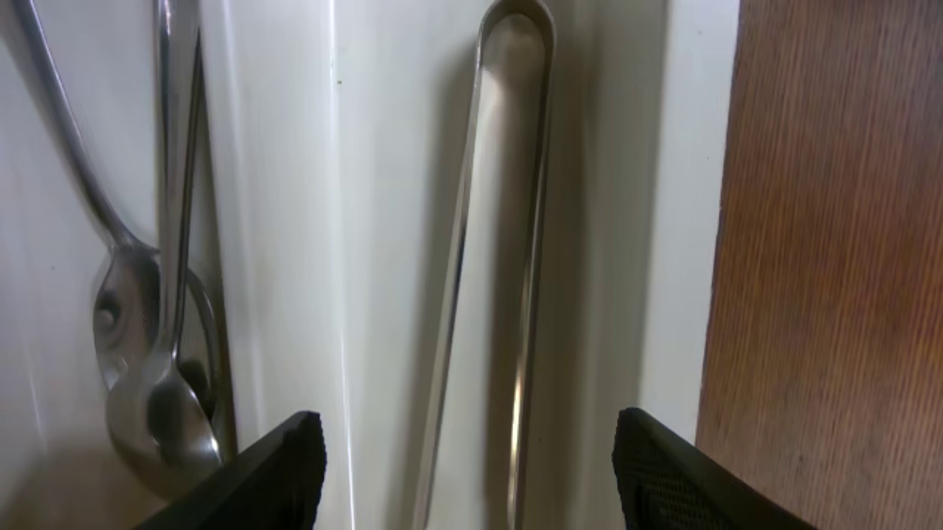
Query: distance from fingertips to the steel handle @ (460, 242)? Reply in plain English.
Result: Something like 0.076 m.
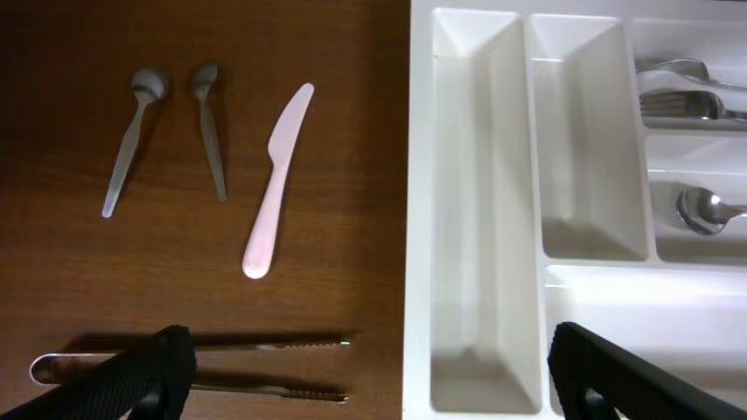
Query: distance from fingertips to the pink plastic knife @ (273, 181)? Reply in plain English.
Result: Something like 0.241 m.
